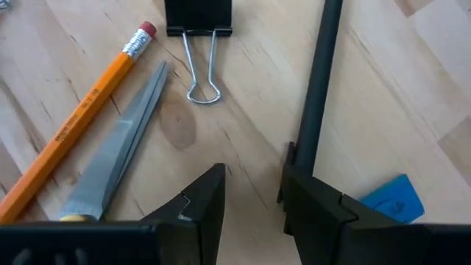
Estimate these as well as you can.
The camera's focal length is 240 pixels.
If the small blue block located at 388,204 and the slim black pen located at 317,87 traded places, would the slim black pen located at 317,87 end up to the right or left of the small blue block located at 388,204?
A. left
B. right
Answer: B
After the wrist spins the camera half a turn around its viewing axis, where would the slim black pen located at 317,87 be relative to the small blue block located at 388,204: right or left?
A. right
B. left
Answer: A
